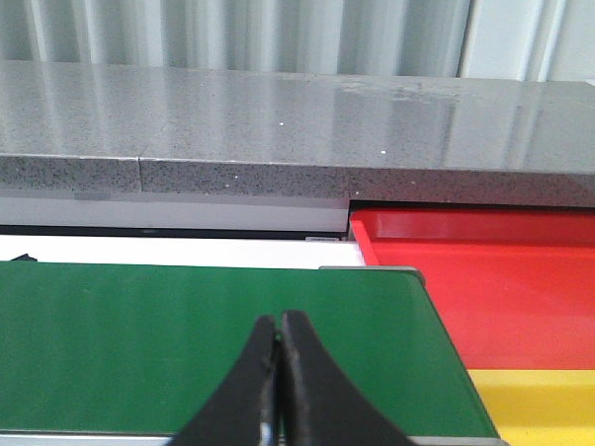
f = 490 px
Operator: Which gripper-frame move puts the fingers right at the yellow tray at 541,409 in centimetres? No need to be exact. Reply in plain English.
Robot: You'd move 17 cm to the right, 16 cm down and 16 cm forward.
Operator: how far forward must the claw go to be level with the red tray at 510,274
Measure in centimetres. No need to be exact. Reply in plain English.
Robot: 34 cm along the approach axis.
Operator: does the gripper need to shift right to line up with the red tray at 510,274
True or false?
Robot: True.
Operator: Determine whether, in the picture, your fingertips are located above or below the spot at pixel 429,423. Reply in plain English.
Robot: In the picture, the fingertips are above the spot at pixel 429,423.
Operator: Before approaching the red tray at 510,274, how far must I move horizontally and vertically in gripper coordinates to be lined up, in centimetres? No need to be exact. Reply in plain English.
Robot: In the gripper frame, pointing the fingers straight at the red tray at 510,274 calls for a shift of 23 cm to the right and 15 cm down.
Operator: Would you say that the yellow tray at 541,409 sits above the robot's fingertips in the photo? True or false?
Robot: False.
